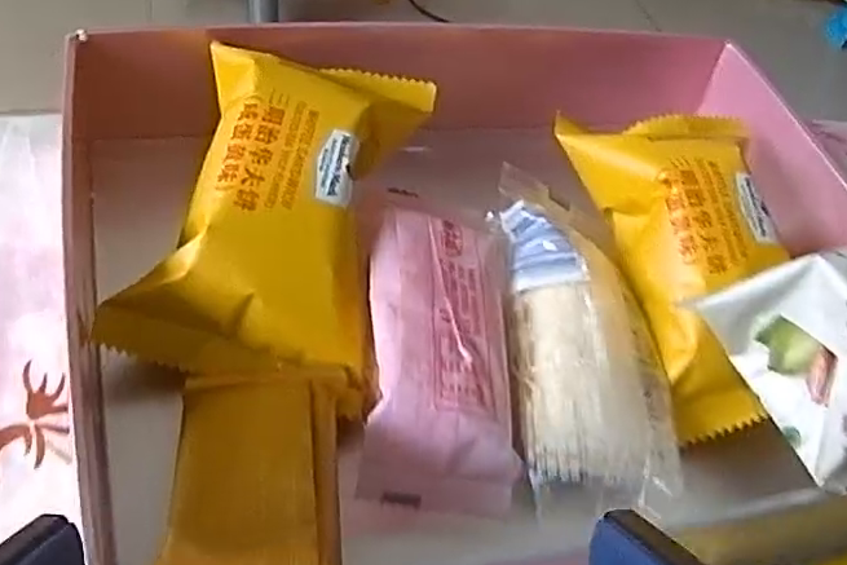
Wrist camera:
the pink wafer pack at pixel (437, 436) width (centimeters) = 3.5
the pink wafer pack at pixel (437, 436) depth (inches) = 9.0
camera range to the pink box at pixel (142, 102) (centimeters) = 31.8
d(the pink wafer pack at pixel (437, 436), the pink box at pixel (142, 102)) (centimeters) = 16.1
